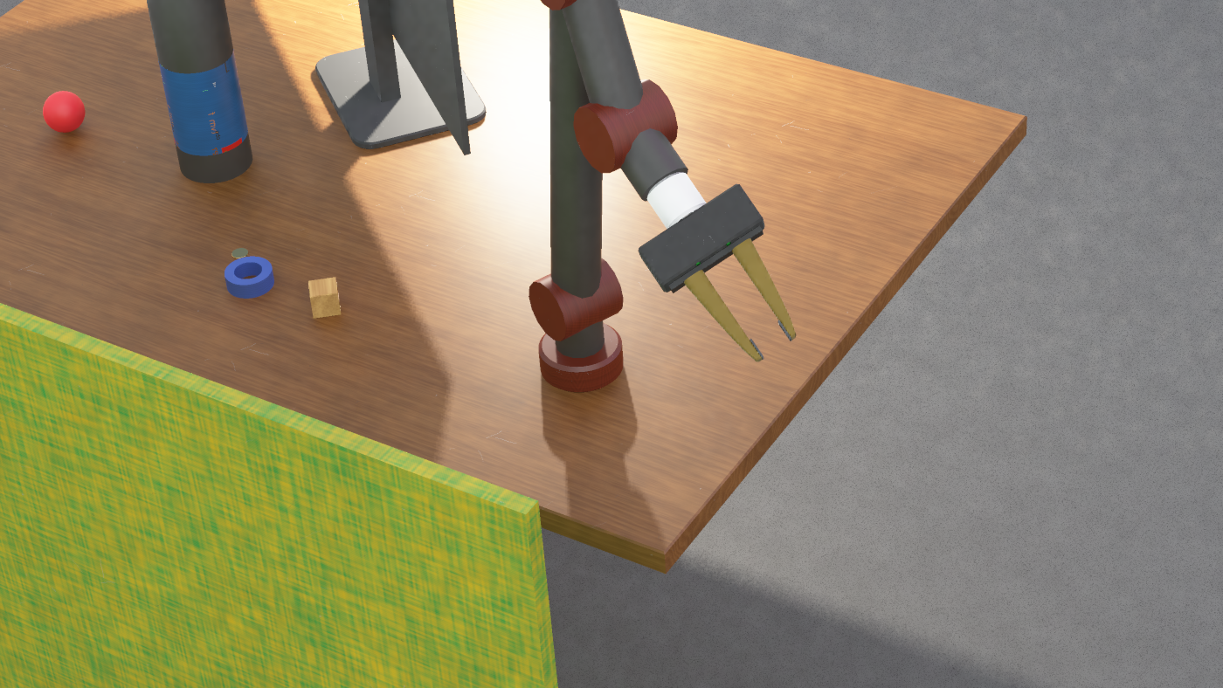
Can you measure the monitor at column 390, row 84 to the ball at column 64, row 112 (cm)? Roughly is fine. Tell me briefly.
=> Around 40 centimetres.
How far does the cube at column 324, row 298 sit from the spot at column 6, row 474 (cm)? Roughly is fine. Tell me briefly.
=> Looks like 41 centimetres.
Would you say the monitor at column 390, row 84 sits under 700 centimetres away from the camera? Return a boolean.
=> True
